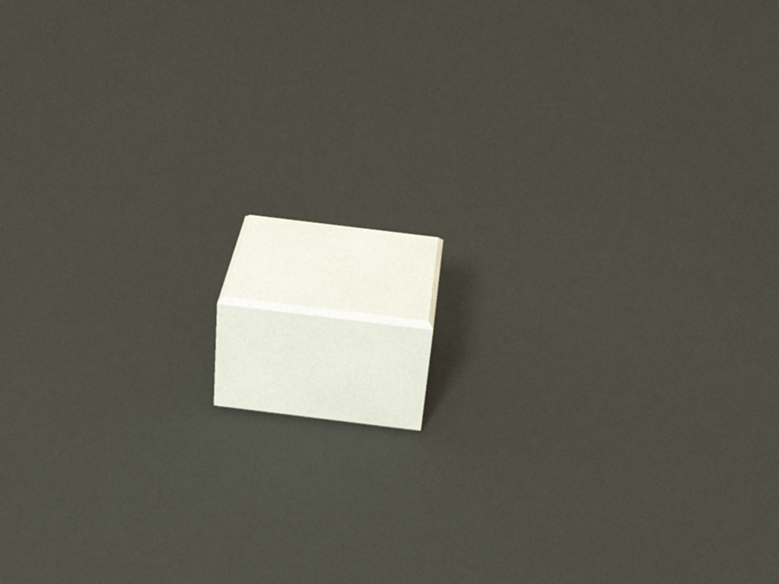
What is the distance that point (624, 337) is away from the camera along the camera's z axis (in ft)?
1.27

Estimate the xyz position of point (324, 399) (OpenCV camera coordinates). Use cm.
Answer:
(-1.4, 2.3, 34.7)

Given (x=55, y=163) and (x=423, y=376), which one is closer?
(x=423, y=376)

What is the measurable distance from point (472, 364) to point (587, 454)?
0.128 ft

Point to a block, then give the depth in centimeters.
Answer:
(327, 322), 33.6 centimeters

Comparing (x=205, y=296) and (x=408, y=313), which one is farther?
(x=205, y=296)

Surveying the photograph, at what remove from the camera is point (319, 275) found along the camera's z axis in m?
0.35

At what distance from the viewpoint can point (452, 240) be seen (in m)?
0.42

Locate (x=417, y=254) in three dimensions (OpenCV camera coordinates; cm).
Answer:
(0.6, -0.8, 35.6)

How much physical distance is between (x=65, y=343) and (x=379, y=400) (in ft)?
0.25

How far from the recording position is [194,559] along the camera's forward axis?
12.24 inches

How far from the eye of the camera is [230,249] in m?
0.41

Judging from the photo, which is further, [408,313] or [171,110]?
[171,110]

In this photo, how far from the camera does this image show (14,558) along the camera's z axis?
1.006 feet

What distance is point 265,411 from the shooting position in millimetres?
350

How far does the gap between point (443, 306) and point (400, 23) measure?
0.17 m

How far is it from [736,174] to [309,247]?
6.45 inches

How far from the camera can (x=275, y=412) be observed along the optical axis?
1.148 feet
